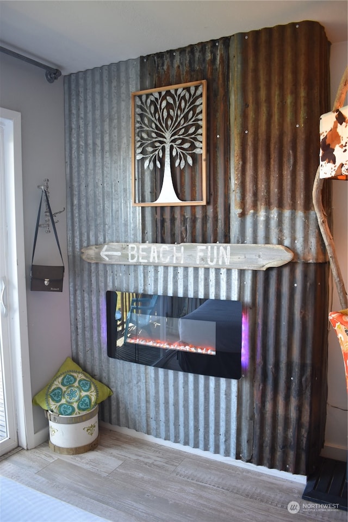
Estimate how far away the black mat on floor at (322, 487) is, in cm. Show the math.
Endpoints: (324, 457), (324, 504)
Physical size ≈ 26.4 cm
Size in pixels = 504 - 457 = 47 px
Focal length ≈ 410 px
Distance = focal length * physical size / size in pixels = 410 * 26.4 / 47 = 230.3 cm
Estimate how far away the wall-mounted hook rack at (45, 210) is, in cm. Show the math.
Endpoints: (46, 178), (49, 233)
Physical size ≈ 38.1 cm
Size in pixels = sqrt((49 - 46)^2 + (233 - 178)^2) = 55 px
Distance = focal length * physical size / size in pixels = 410 * 38.1 / 55 = 284.0 cm
